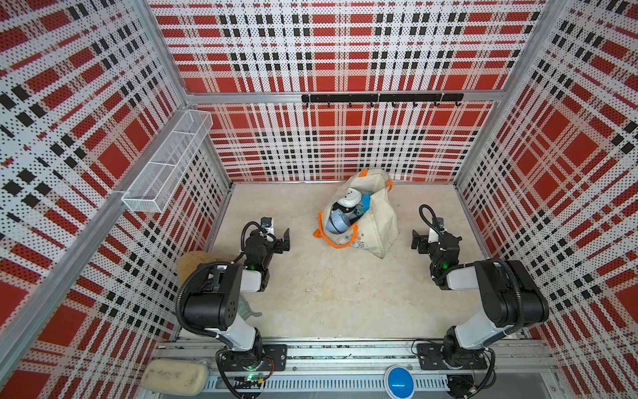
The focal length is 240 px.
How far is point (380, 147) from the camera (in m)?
1.140
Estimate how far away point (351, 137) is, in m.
1.088
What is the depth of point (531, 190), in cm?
82.0
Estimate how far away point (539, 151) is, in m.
0.785
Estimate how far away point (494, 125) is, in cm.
97.7
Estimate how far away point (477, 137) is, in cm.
105.9
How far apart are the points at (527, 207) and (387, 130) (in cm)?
58.7
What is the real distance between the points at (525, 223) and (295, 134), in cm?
93.8
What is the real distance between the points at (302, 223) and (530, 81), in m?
0.986
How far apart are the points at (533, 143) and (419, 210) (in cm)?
45.8
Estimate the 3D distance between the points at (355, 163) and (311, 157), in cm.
22.0
